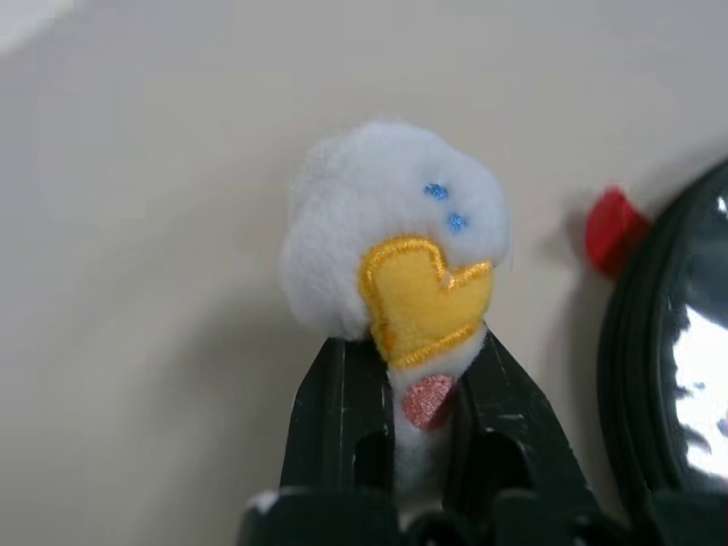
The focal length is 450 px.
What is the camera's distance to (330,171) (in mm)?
76

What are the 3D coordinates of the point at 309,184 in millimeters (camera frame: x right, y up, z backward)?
(-9, 16, -78)

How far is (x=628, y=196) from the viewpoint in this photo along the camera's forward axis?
14.6cm

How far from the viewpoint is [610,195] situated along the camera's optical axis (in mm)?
140

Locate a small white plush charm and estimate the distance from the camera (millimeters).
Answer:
[399,245], 68 millimeters

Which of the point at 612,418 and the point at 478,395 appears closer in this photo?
the point at 478,395

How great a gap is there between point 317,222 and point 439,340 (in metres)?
0.027

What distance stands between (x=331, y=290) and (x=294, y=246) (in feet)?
0.034

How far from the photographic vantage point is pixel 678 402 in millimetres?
109

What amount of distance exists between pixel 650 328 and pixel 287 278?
0.097 metres

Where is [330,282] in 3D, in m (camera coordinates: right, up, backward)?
(-0.005, -0.001, -0.070)

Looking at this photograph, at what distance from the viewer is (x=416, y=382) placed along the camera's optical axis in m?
0.069

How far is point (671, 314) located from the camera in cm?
11.6

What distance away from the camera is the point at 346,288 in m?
0.069

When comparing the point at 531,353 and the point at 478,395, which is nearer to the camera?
the point at 478,395

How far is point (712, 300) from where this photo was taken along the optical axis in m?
0.117

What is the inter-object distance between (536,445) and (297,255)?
45mm

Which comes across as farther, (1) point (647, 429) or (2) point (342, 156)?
(1) point (647, 429)
